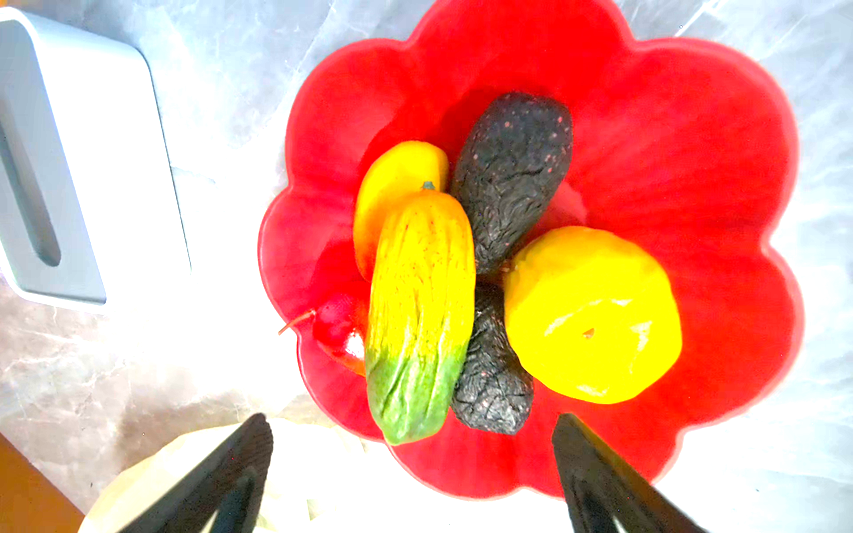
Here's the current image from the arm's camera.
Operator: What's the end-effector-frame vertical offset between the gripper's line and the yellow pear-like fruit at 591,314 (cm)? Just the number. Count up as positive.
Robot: +1.5
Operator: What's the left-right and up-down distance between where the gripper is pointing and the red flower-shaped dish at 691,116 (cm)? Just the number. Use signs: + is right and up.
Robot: +11.2, +8.1
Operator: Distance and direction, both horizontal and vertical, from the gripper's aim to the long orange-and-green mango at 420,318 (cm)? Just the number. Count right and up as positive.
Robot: +0.3, +1.1
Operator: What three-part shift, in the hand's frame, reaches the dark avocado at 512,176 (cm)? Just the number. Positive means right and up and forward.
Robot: +4.2, +5.9, +6.6
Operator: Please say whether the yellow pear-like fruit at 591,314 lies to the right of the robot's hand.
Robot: yes
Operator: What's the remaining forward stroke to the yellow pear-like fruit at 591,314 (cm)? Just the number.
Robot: 3.5
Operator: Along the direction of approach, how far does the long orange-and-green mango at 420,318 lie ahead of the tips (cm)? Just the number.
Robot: 3.8
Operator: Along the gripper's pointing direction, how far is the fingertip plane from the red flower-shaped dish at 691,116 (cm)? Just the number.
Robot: 6.8
